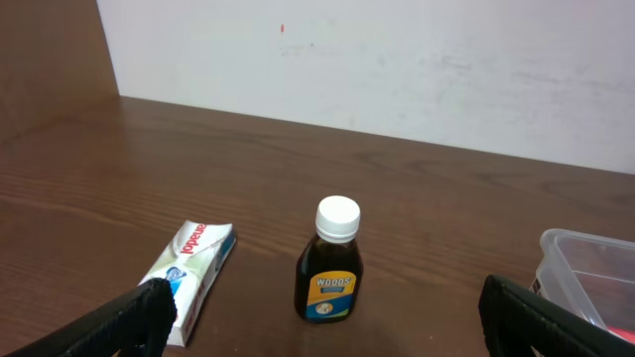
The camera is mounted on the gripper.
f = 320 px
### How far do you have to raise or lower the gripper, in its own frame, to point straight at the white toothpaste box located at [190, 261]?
down 4.3 inches

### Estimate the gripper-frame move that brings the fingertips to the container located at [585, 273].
right 8.2 inches, down 4.1 inches and forward 4.8 inches

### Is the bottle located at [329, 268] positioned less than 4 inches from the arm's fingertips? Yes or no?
no

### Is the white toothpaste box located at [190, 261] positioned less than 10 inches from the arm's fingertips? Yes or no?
yes

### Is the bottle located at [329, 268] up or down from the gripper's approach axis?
down

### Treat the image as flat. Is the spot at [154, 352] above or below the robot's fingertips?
below

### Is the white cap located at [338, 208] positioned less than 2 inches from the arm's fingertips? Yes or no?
no

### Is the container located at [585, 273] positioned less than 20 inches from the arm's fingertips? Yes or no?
yes

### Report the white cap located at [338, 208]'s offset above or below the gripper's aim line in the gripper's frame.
down 1.7 inches

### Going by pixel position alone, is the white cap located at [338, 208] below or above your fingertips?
above

